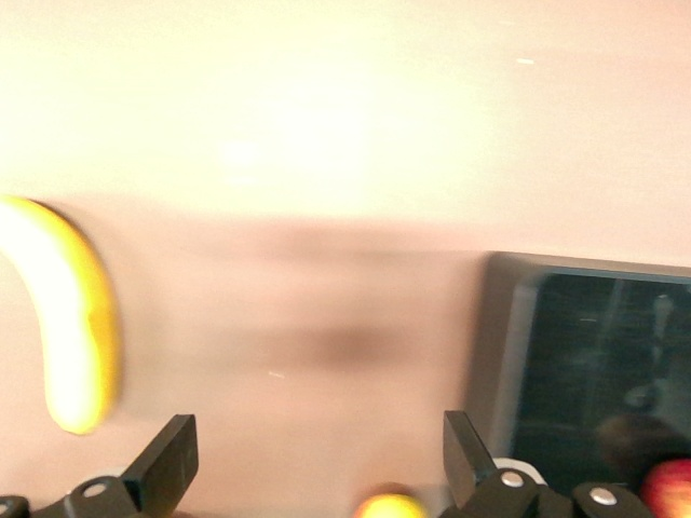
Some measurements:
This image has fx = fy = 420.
camera depth of the curved banana at pixel <71, 324> - 11.4 inches
distance camera to the apple at pixel <672, 486> - 13.0 inches
the surface at <528, 298> distance to camera - 11.9 inches
farther object (the surface at <601, 380> | the surface at <62, 263>) - the surface at <601, 380>
the surface at <276, 97> z-depth - 11.5 inches
the apple at pixel <672, 486> to the surface at <601, 380> straight line - 3.8 inches
